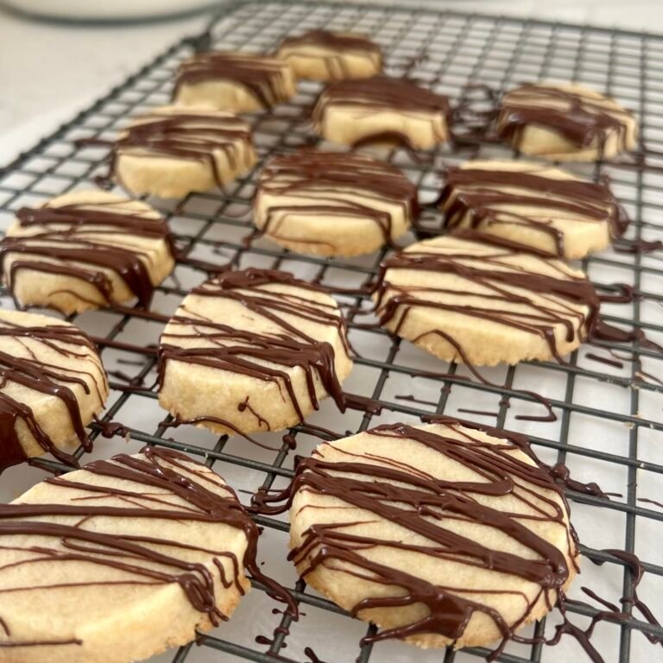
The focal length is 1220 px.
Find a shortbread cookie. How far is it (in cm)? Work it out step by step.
Pixel: (430, 531)
Edges: (259, 497), (575, 562)
Size in pixels = √((575 - 259)² + (562 - 497)²) = 323 px
Actual size ≈ 6.1 cm
Distance from the camera = focal length · actual size / size in pixels = 1220 · 6.1 / 323 = 23.0 cm
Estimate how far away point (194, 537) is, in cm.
22.8
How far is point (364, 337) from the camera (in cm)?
30.4
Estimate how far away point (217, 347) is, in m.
0.27
